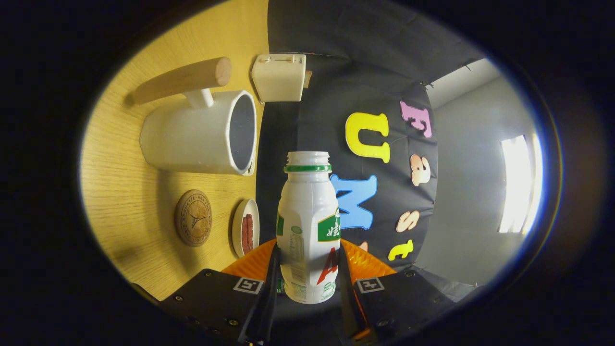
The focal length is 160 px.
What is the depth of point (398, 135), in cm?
73.9
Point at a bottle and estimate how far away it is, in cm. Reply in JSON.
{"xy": [308, 232], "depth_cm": 10.2}
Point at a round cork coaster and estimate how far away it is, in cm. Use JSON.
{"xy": [193, 210], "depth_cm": 15.8}
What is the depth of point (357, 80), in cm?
68.6
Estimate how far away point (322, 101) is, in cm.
68.4
